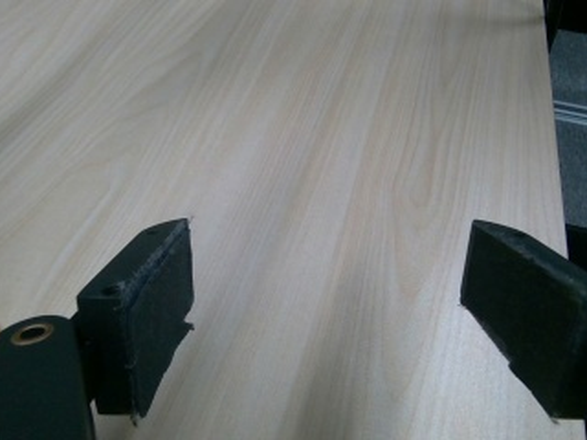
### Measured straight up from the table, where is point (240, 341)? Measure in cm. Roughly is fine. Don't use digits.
zero centimetres

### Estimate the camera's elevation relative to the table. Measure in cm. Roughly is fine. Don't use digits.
sixteen centimetres

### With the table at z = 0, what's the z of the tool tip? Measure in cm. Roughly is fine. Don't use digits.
six centimetres

